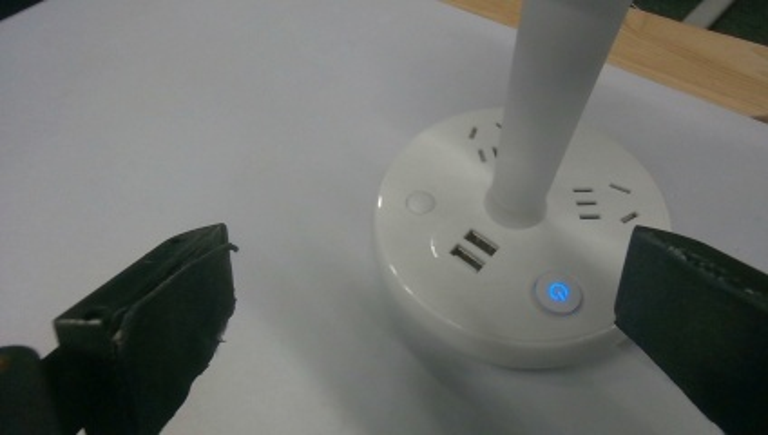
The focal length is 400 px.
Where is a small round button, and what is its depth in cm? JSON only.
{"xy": [558, 296], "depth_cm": 13.8}
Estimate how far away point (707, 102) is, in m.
0.22
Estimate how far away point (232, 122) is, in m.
0.25
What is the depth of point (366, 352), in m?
0.16
